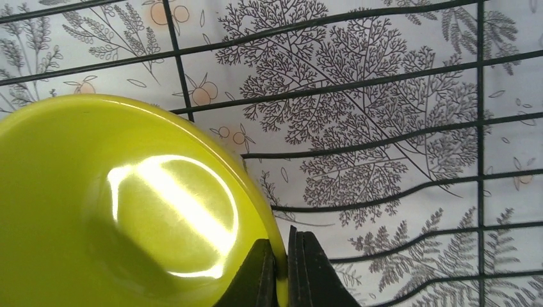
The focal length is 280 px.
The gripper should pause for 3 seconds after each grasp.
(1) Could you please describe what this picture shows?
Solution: A gripper is at the rim of a shiny yellow-green bowl, beside a dark wire rack over a white surface printed with leafy plants.
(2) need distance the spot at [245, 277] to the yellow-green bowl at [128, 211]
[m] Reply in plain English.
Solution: Straight line: 0.097 m.
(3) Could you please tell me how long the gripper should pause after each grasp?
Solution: It should pause for 3 seconds.
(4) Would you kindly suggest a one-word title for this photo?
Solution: Kitchenware
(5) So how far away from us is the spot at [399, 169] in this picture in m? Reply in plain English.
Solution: Depth: 0.152 m.
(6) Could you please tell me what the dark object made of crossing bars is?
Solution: A wire rack
